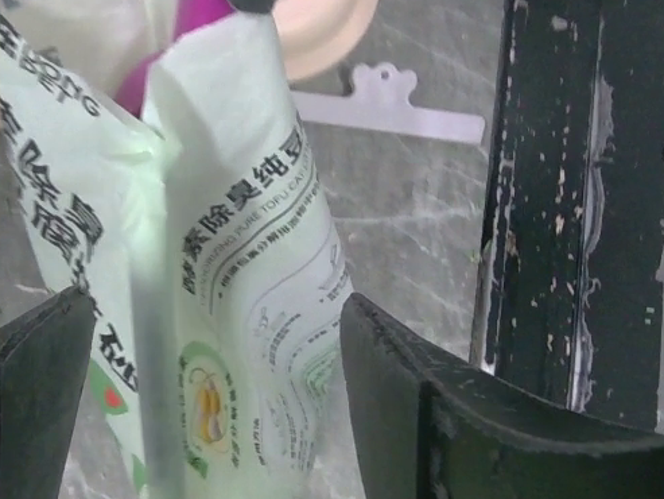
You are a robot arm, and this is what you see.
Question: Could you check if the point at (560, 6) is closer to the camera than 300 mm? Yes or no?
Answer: No.

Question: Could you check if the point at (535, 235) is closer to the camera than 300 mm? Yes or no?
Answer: No.

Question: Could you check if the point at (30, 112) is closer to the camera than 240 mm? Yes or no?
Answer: Yes.

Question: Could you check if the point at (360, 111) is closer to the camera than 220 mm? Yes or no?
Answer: No.

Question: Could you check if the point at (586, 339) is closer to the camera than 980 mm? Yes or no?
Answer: Yes.

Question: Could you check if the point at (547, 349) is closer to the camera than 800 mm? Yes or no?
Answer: Yes.

